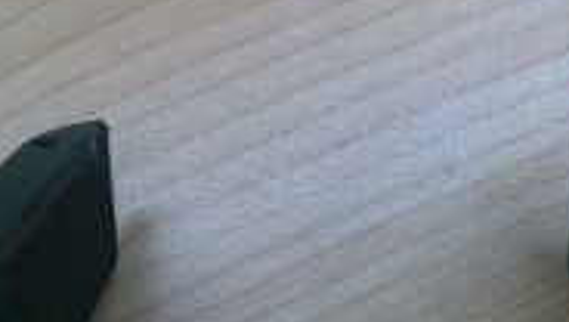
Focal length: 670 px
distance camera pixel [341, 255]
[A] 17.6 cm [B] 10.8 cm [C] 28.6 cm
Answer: B
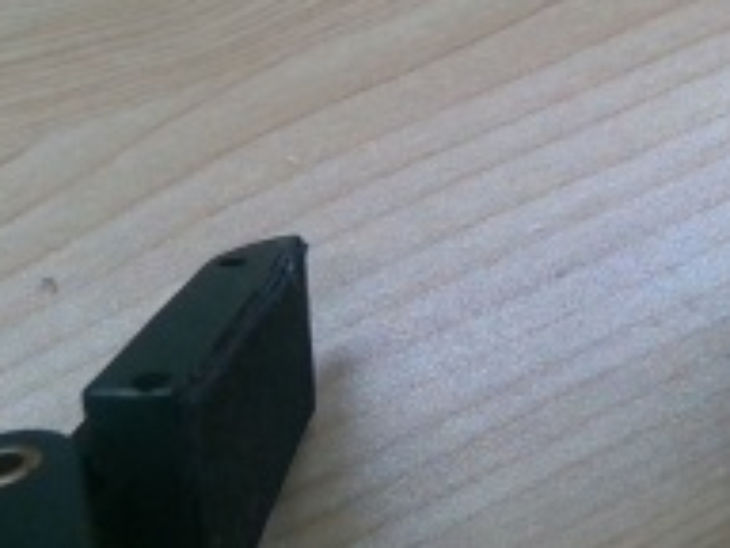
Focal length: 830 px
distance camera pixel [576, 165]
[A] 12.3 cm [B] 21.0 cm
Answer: A
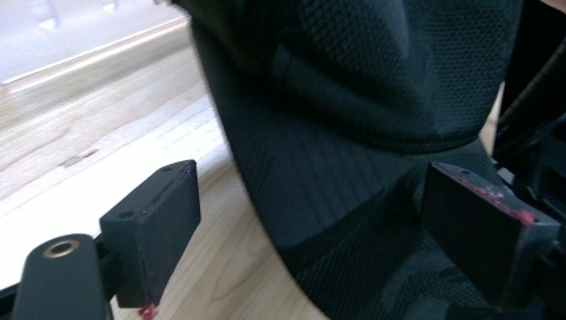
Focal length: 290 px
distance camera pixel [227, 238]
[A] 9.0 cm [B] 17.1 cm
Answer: B
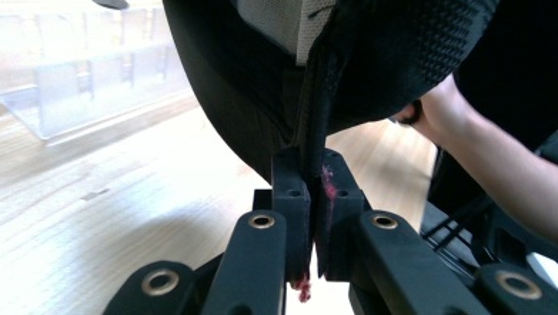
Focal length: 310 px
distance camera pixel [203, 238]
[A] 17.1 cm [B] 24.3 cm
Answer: B
